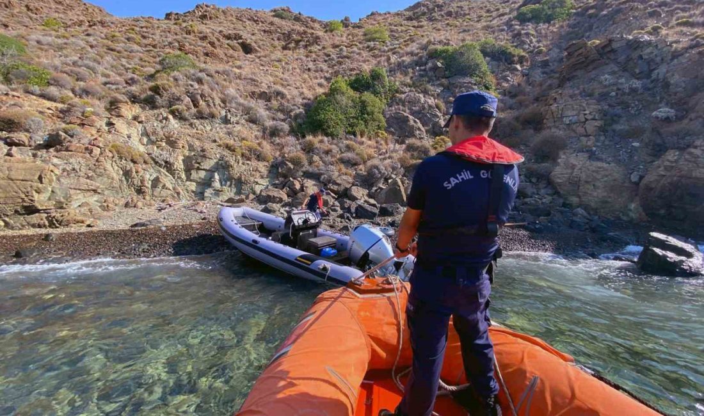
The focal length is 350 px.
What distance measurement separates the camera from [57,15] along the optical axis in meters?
25.6

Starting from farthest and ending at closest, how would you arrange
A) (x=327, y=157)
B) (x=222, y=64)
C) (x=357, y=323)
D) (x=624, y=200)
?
1. (x=222, y=64)
2. (x=327, y=157)
3. (x=624, y=200)
4. (x=357, y=323)

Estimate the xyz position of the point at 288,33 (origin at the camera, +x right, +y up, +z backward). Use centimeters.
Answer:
(-589, 1630, -3259)

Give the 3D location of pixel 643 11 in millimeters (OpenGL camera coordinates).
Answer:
(17228, 11593, -20609)

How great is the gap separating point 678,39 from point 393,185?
15033 millimetres

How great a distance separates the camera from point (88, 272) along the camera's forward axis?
6.89m

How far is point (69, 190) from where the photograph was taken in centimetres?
1003

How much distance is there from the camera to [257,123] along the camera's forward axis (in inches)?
704

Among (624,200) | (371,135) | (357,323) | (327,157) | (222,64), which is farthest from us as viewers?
(222,64)

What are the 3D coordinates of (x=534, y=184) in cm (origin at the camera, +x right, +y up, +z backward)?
(698, 92, -1333)

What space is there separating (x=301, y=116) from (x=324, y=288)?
573 inches

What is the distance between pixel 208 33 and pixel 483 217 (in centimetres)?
3090

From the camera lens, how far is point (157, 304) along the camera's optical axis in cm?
552

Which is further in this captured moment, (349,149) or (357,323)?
(349,149)

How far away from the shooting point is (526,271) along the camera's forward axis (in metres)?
7.56

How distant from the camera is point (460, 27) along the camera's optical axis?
32469mm

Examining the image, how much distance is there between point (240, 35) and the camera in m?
28.6

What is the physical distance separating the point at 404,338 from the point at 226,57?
27.1 meters

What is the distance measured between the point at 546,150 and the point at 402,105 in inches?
360

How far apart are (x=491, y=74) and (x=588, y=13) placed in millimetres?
9470

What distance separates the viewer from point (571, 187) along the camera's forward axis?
488 inches

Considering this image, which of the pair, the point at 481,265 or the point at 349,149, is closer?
the point at 481,265

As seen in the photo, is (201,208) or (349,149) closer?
(201,208)
